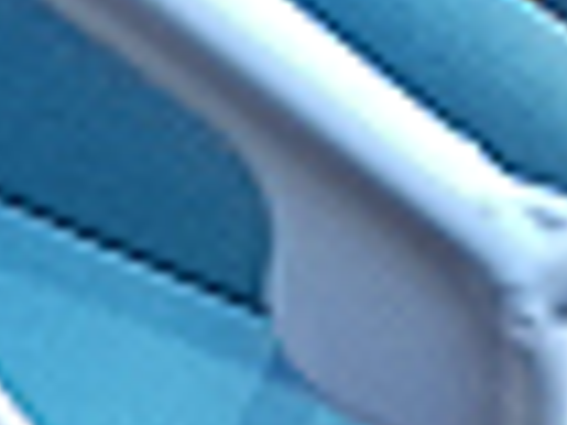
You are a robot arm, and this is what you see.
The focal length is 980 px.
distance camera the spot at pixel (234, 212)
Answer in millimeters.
Roughly 816 millimeters
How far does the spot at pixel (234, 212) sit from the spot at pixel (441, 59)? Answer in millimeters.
Roughly 217 millimeters
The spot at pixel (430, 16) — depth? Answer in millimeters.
Roughly 701 millimeters
